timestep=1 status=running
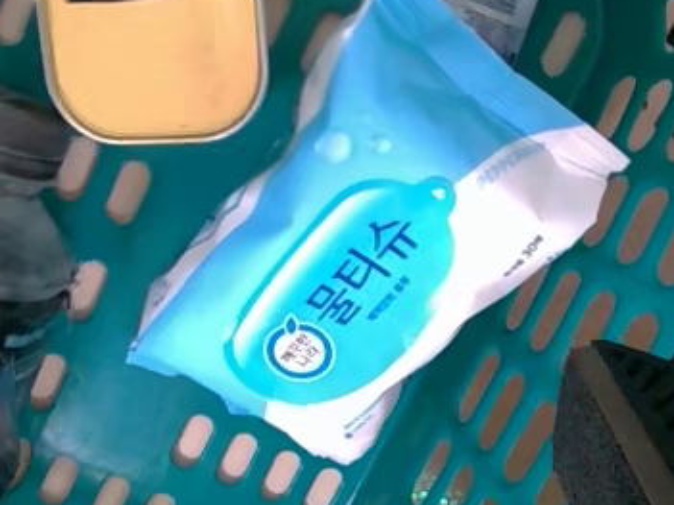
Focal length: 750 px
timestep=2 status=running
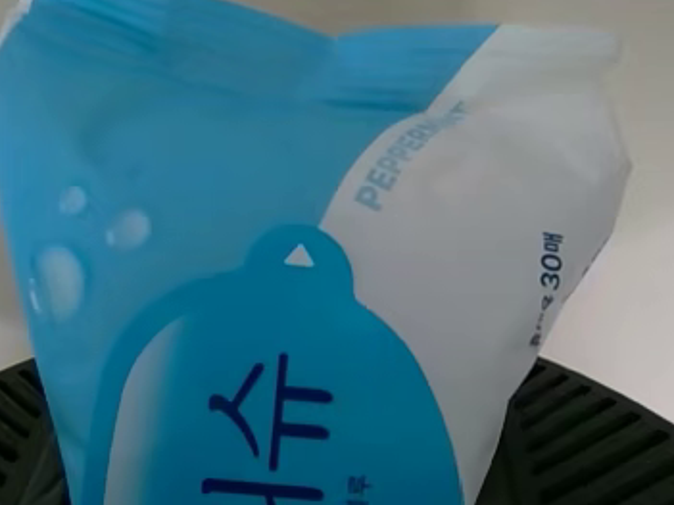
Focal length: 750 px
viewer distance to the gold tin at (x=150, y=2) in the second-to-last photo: 19.4cm
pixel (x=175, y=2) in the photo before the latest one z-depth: 19.4cm
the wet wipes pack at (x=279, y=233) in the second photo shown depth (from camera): 8.5cm
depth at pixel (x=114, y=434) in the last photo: 8.4cm
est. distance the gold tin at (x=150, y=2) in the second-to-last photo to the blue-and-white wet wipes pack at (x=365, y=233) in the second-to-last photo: 8.0cm
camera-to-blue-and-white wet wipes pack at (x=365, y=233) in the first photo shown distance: 19.3cm
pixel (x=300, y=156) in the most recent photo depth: 8.7cm
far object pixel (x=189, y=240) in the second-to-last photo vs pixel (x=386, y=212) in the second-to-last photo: pixel (x=189, y=240) in the second-to-last photo
